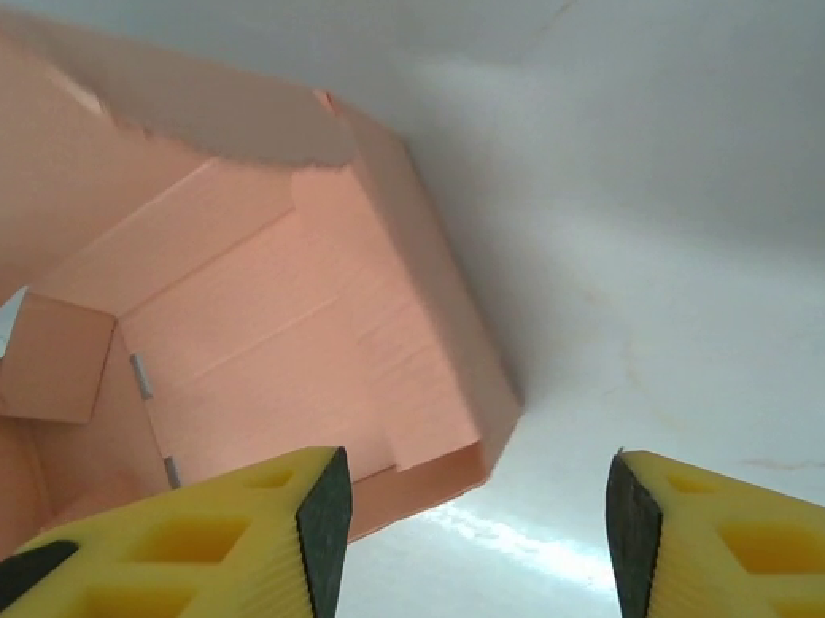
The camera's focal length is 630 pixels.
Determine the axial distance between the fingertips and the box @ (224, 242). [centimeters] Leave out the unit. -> 14.7
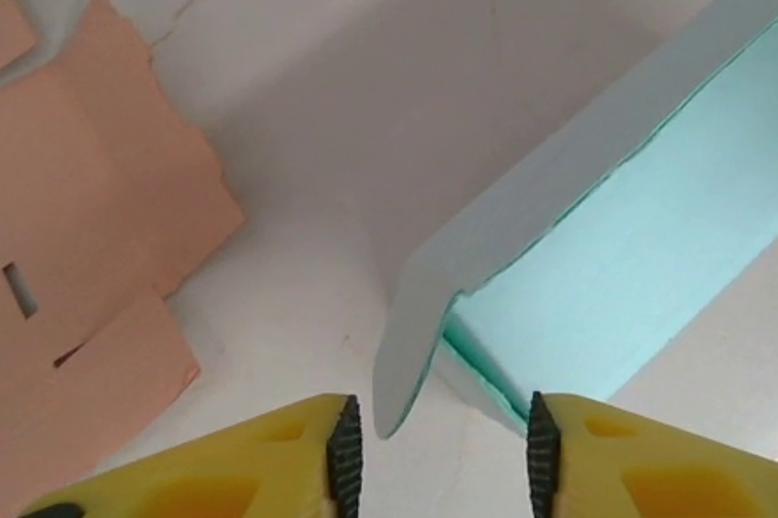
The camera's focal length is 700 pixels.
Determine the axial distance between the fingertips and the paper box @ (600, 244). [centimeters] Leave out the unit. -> 5.6
